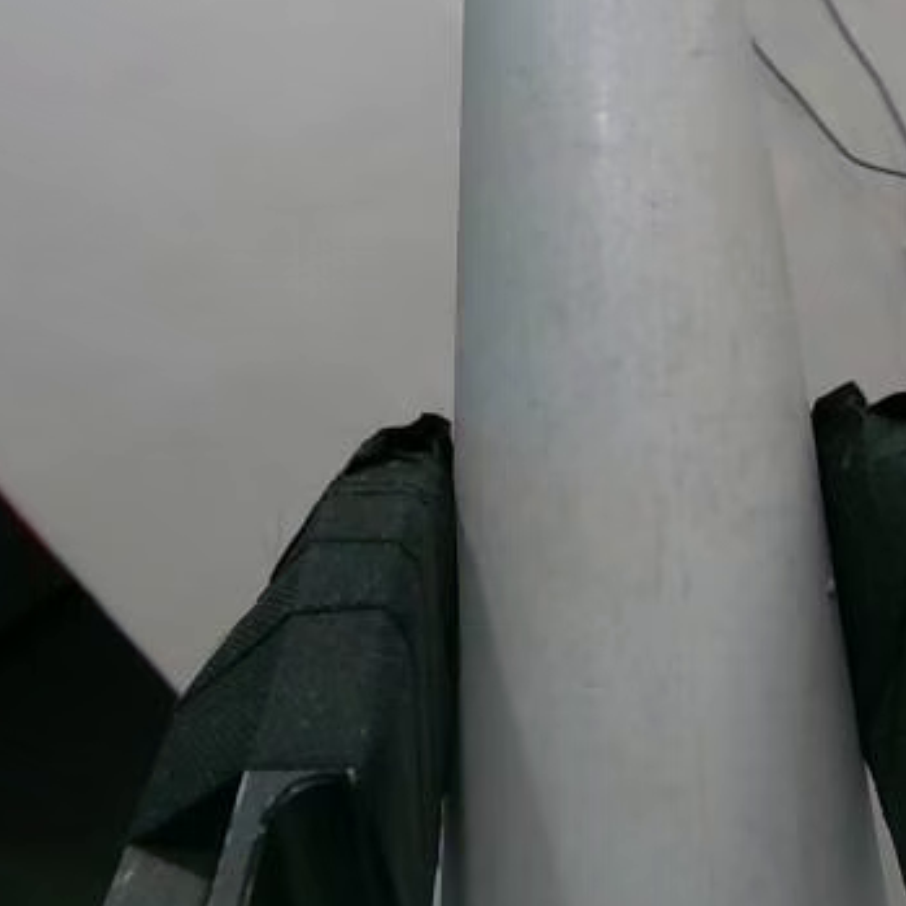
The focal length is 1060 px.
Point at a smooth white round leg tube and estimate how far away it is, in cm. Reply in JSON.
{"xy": [665, 821], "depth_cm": 7.6}
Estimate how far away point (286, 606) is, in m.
0.070
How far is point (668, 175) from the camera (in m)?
0.094
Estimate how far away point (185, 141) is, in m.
0.838
